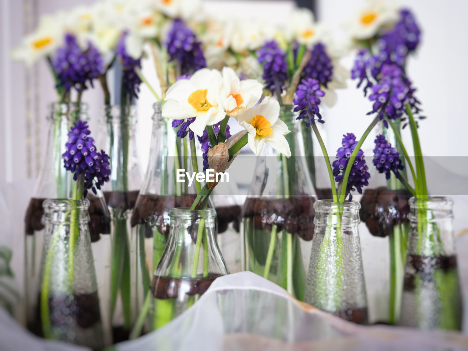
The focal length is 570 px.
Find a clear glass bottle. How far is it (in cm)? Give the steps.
Position in the image: (120, 213)
Edge pixels: (120, 340), (124, 105)
Size in the image = √((124 - 120)² + (340 - 105)²) = 235 px
Physical size ≈ 19.5 cm
Distance from the camera = focal length × physical size / size in the image = 570 × 19.5 / 235 = 47.3 cm
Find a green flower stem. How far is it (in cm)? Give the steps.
Position in the image: (47, 286)
Edge pixels: (44, 337), (66, 214)
Size in the image = √((66 - 44)² + (337 - 214)²) = 125 px
Physical size ≈ 8.1 cm
Distance from the camera = focal length × physical size / size in the image = 570 × 8.1 / 125 = 36.9 cm
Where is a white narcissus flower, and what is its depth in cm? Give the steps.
Position in the image: (196, 100)
Edge pixels: (172, 119), (222, 79)
Size in the image = √((222 - 172)² + (119 - 79)²) = 64 px
Physical size ≈ 4.2 cm
Distance from the camera = focal length × physical size / size in the image = 570 × 4.2 / 64 = 37.4 cm
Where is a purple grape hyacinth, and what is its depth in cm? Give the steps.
Position in the image: (86, 158)
Edge pixels: (73, 125), (98, 188)
Size in the image = √((98 - 73)² + (188 - 125)²) = 68 px
Physical size ≈ 4.8 cm
Distance from the camera = focal length × physical size / size in the image = 570 × 4.8 / 68 = 40.2 cm
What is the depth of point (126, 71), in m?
0.510
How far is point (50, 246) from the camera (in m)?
0.388
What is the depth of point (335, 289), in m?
0.368
